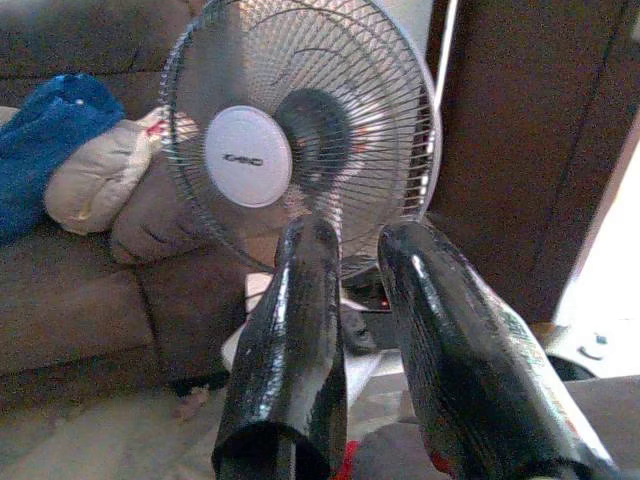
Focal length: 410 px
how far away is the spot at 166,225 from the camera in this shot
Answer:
Around 78.0 centimetres.
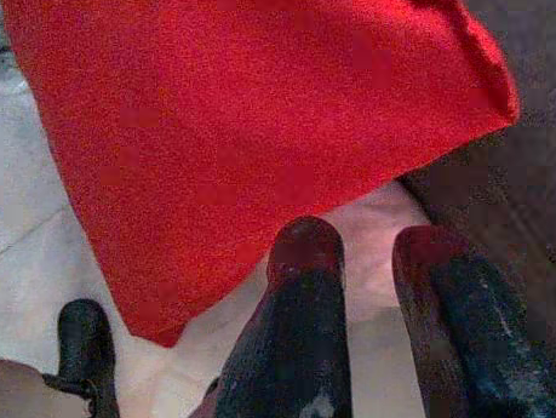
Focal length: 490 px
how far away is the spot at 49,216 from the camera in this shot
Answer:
Around 70.1 centimetres.
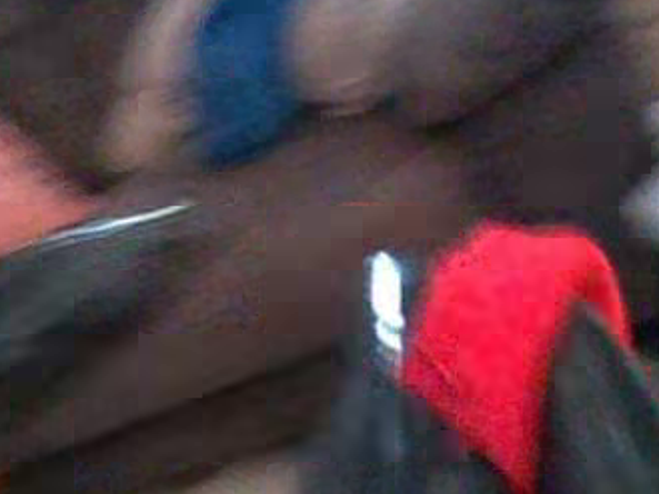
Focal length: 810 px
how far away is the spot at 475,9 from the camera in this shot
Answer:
Around 88.3 centimetres.
